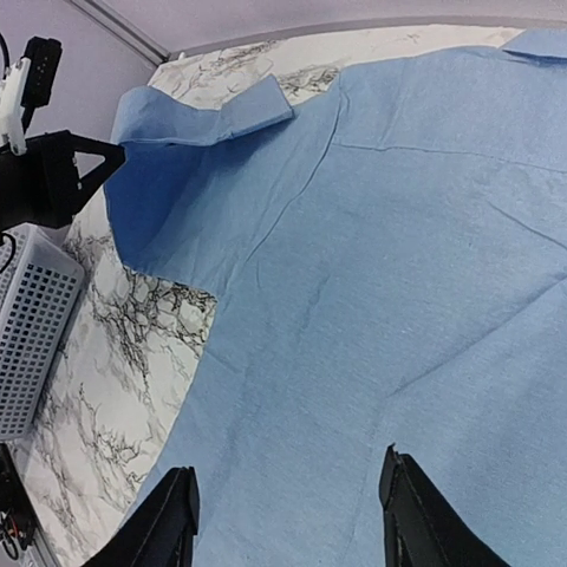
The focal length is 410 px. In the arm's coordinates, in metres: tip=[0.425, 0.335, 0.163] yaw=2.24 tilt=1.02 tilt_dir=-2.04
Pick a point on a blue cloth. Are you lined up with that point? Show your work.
Blue cloth: pixel (424, 247)
Where the gripper would land if lowered straight down: (425, 460)
Error right in the image: about 0.016 m
Error up in the image: about 0.131 m
Image right, in the arm's axes = (cos(yaw), sin(yaw)) = (cos(2.24), sin(2.24)) = (-0.620, 0.784)
Image up, in the arm's axes = (-sin(yaw), cos(yaw)) = (-0.784, -0.620)
Move = error right * image right + error up * image up = 0.016 * (-0.620, 0.784) + 0.131 * (-0.784, -0.620) = (-0.113, -0.069) m
New position = tip + move = (0.425, 0.335) + (-0.113, -0.069) = (0.312, 0.266) m
Distance to move = sqrt((-0.113)^2 + (-0.069)^2) = 0.132 m
Lined up (within 0.02 m)? 0.132 >= 0.02, so no
